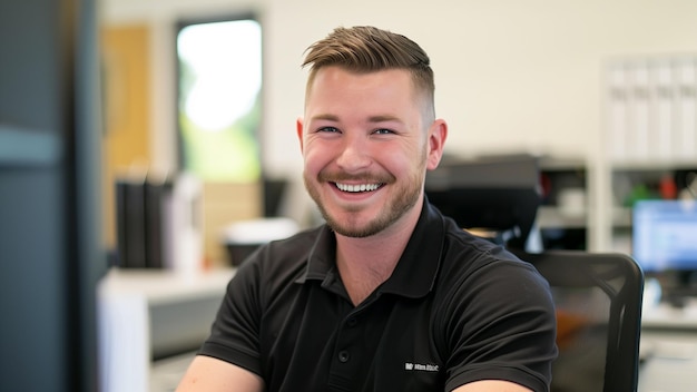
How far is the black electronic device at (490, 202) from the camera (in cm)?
131.9
